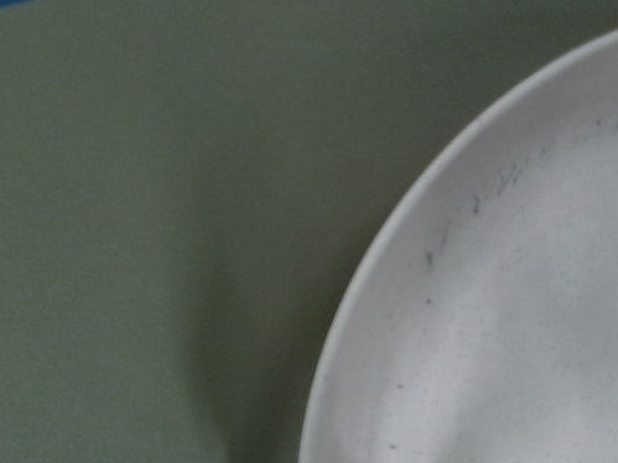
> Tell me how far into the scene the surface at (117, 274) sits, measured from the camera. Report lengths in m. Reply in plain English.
The z-distance from the camera to the surface at (117, 274) is 0.148 meters.
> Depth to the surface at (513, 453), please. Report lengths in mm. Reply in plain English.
The depth of the surface at (513, 453) is 160 millimeters.
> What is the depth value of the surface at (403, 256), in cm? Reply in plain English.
Seen from the camera, the surface at (403, 256) lies at a depth of 14.4 centimeters.
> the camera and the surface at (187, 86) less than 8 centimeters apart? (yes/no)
No.
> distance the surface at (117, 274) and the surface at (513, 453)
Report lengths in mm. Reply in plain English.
The vector from the surface at (117, 274) to the surface at (513, 453) has a length of 119 millimeters.
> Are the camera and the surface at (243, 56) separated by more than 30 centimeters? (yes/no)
No.
